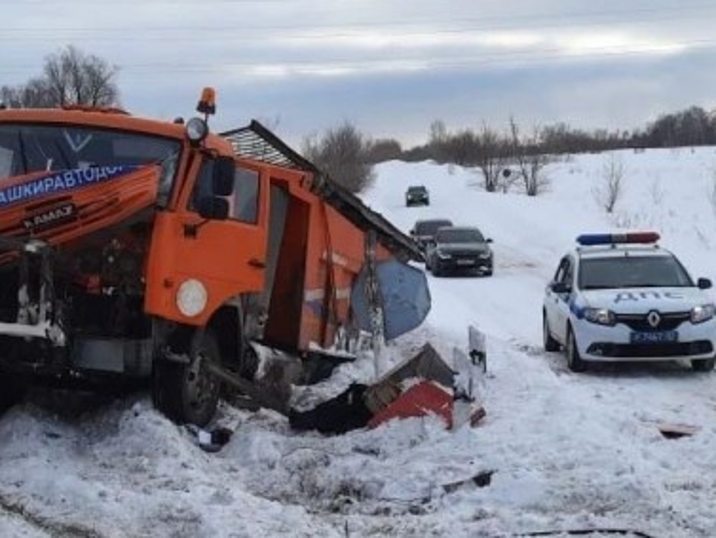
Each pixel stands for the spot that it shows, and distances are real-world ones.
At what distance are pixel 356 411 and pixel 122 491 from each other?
269 centimetres

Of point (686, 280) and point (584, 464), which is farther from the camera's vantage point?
point (686, 280)

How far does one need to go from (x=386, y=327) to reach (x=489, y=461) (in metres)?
5.35

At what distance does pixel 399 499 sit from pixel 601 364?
329 inches

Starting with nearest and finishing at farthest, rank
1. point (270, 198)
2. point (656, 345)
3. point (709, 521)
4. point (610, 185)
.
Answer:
point (709, 521) → point (270, 198) → point (656, 345) → point (610, 185)

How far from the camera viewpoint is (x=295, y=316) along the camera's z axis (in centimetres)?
1121

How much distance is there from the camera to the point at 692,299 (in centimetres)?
1404

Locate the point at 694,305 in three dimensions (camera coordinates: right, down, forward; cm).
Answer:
(419, 45, 1391)

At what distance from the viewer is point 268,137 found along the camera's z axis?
10.9 metres

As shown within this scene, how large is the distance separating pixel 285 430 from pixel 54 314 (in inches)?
88.4

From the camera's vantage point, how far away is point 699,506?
6.85 metres

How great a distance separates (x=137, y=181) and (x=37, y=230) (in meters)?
0.85

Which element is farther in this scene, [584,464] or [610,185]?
[610,185]

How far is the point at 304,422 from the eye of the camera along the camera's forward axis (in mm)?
9214

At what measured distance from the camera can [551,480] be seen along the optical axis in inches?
283

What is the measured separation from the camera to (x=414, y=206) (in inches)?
2679

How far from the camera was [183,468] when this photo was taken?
7662mm

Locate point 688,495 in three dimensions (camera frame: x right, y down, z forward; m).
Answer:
(2.13, 1.46, 7.15)

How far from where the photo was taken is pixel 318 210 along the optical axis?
11217 mm

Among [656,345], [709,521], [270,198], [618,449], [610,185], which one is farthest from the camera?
[610,185]

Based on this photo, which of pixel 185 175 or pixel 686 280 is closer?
pixel 185 175

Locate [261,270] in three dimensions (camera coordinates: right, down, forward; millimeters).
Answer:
(-863, 17, 9792)

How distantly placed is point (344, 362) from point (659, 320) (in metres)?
4.18
